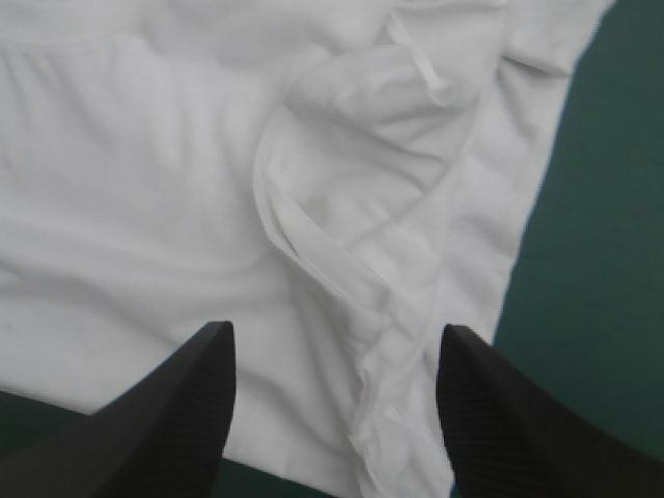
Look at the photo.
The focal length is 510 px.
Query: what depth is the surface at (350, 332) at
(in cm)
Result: 20.7 centimeters.
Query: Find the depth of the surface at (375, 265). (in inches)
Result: 9.5 inches.
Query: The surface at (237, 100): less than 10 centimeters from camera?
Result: No.
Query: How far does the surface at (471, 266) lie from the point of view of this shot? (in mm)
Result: 240 millimeters.
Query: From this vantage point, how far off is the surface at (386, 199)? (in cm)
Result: 23.8 centimeters.
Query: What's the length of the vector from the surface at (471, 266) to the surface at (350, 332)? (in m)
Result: 0.071 meters.
